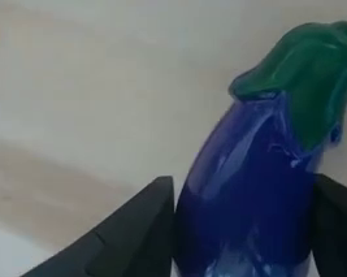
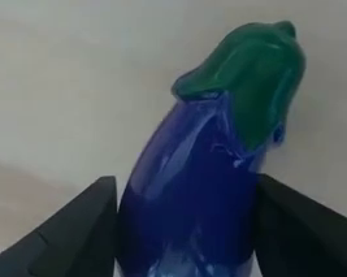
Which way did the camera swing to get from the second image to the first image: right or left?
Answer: left
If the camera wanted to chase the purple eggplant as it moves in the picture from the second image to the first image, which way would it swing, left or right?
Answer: right
